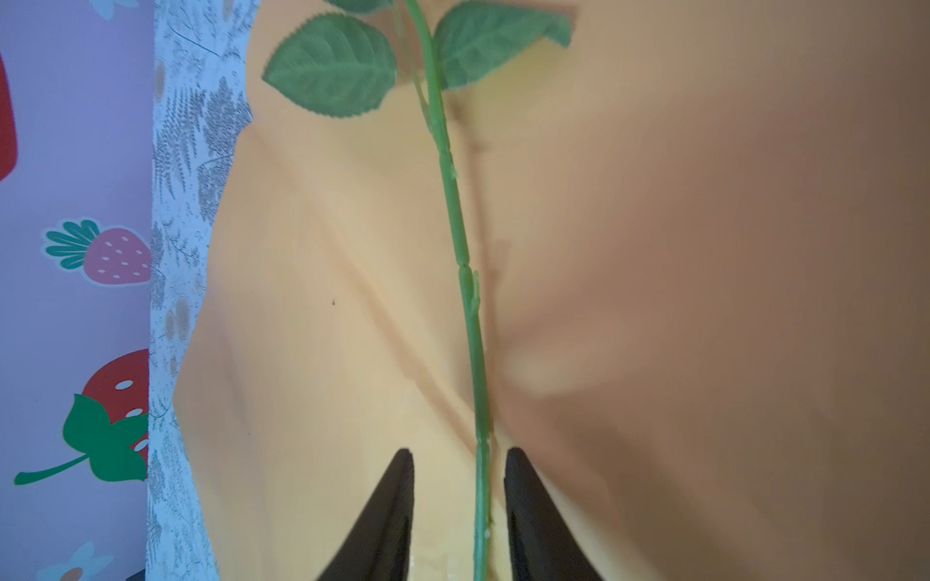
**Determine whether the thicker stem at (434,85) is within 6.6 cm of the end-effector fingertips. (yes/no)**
No

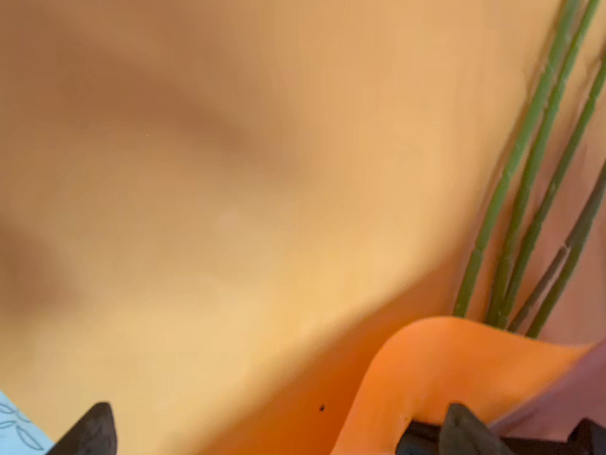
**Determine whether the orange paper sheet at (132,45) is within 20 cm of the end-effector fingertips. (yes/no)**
Yes

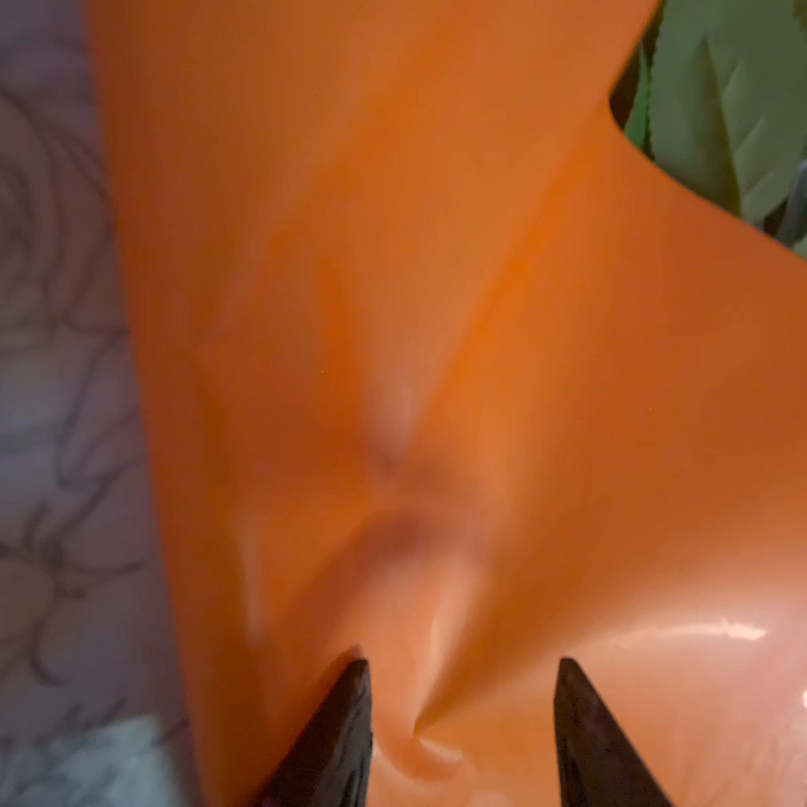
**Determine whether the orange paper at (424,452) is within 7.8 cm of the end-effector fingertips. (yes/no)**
Yes

